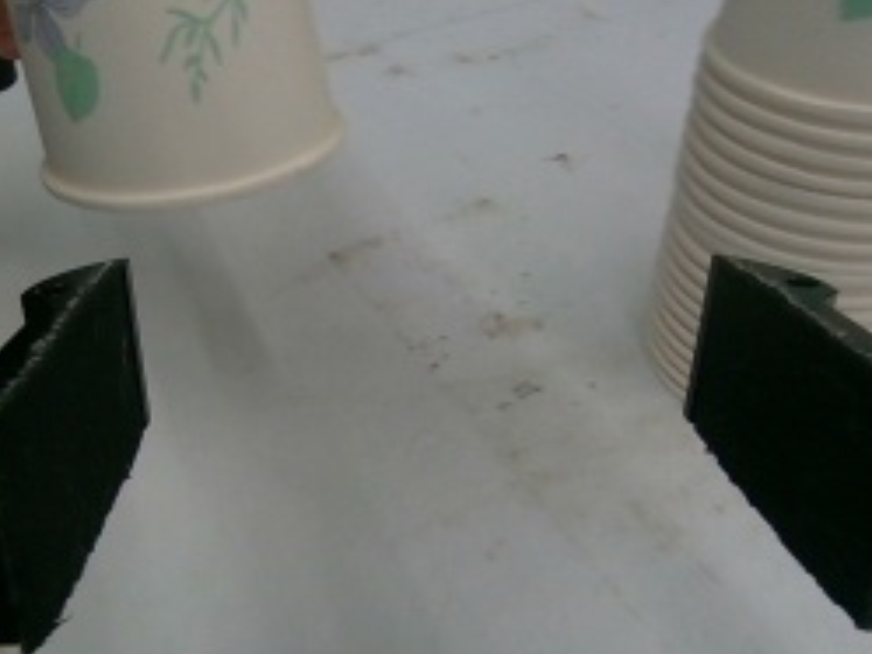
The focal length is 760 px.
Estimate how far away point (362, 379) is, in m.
0.249
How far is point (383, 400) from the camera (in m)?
0.241
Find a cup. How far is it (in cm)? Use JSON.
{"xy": [173, 68], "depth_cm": 13.9}
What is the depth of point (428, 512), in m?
0.209
